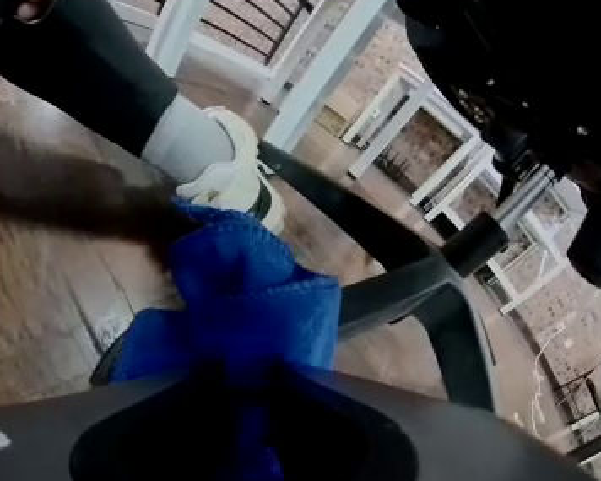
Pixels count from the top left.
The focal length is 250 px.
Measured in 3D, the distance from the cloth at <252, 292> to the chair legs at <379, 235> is 25.7 centimeters.
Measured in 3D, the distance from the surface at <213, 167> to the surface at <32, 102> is 35.8 centimeters.
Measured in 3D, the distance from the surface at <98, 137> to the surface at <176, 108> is 20.4 centimeters.
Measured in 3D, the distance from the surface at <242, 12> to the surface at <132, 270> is 276.1 centimeters.
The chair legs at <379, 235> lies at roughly 32.7 centimeters from the camera.
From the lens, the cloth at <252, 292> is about 10.1 centimeters away.
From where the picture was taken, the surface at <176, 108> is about 20.4 centimeters away.
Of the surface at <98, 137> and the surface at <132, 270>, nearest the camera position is the surface at <132, 270>.
